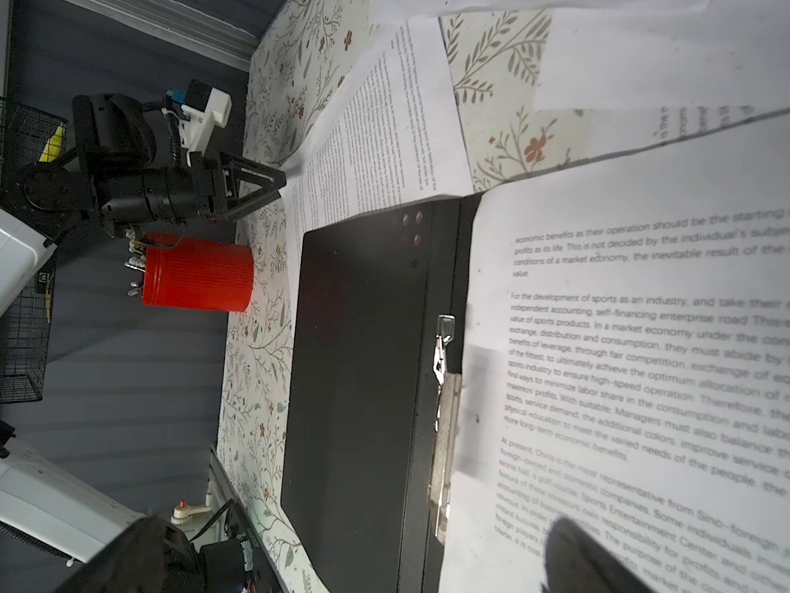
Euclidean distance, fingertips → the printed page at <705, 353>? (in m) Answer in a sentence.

The gap is 0.14 m.

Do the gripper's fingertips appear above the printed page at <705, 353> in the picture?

No.

